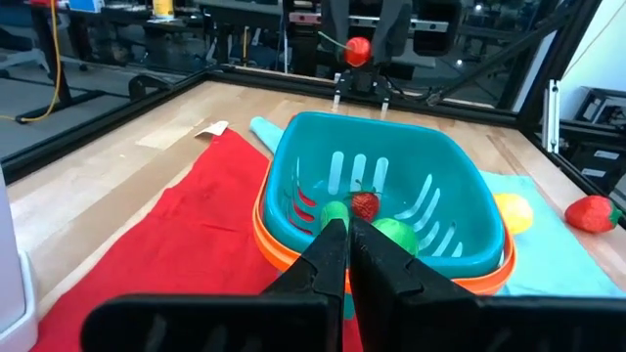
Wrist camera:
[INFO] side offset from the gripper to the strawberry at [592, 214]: 31.0 cm right
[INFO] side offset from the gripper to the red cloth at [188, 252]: 12.0 cm left
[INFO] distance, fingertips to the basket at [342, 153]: 26.8 cm
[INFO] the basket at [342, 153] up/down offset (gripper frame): 4.2 cm down
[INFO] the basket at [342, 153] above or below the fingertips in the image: above
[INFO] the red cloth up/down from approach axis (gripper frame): 9.6 cm down
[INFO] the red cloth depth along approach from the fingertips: 13.6 cm
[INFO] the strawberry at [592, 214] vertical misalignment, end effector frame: 10.7 cm down
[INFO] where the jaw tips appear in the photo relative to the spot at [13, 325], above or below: above
